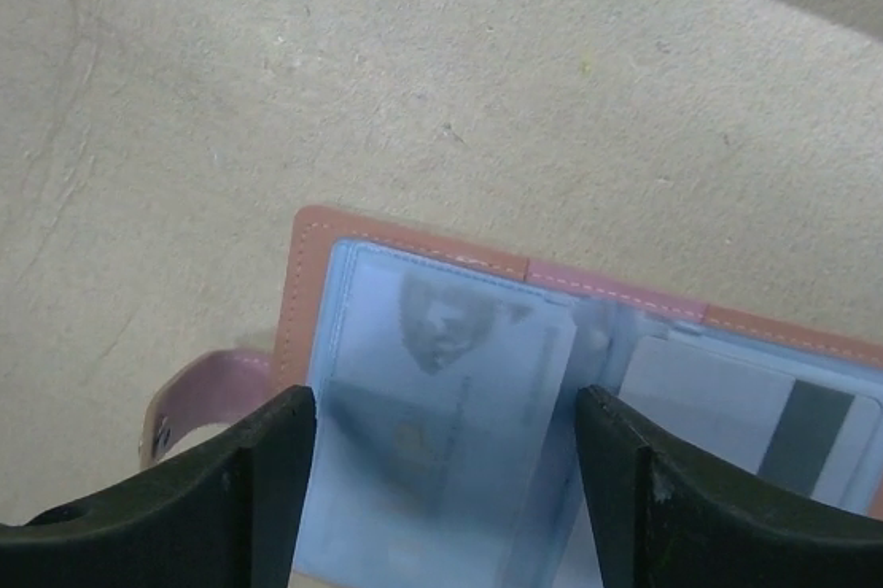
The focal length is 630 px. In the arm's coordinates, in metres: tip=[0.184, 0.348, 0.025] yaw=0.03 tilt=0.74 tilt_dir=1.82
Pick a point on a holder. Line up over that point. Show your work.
Holder: at (606, 334)
Going straight down, the gripper lands at: (449, 395)
Error right in the image ≈ 0.036 m
Error up in the image ≈ 0.016 m
Image right, in the arm's axes = (cos(yaw), sin(yaw)) = (cos(0.03), sin(0.03)) = (1.000, 0.030)
Image up, in the arm's axes = (-sin(yaw), cos(yaw)) = (-0.030, 1.000)
Move = error right · image right + error up · image up = 0.036 · (1.000, 0.030) + 0.016 · (-0.030, 1.000) = (0.036, 0.017) m
New position = tip + move = (0.184, 0.348) + (0.036, 0.017) = (0.220, 0.365) m
Length of the move = √(0.036² + 0.017²) = 0.040 m
Lined up to begin with (within 0.02 m)? 0.040 ≥ 0.02, so no
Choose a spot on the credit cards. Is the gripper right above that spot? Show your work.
Credit cards: at (455, 374)
Going straight down, the gripper lands at: (449, 395)
Error right in the image ≈ 0.001 m
Error up in the image ≈ 0.005 m
Image right, in the arm's axes = (cos(yaw), sin(yaw)) = (cos(0.03), sin(0.03)) = (1.000, 0.030)
Image up, in the arm's axes = (-sin(yaw), cos(yaw)) = (-0.030, 1.000)
Move = error right · image right + error up · image up = 0.001 · (1.000, 0.030) + 0.005 · (-0.030, 1.000) = (0.001, 0.005) m
New position = tip + move = (0.184, 0.348) + (0.001, 0.005) = (0.185, 0.353) m
Length of the move = √(0.001² + 0.005²) = 0.005 m
Lined up (within 0.02 m)? 0.005 < 0.02, so yes
